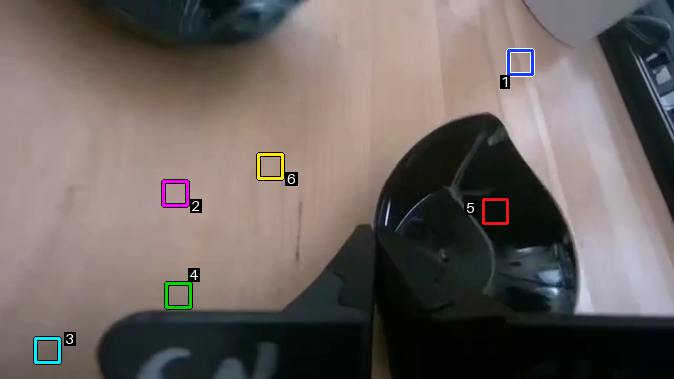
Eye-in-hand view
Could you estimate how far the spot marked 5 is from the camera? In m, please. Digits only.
0.136
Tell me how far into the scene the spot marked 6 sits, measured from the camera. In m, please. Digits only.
0.125
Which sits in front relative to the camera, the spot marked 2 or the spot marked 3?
spot marked 3
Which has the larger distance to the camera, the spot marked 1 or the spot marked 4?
spot marked 1
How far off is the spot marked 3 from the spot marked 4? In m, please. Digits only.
0.029
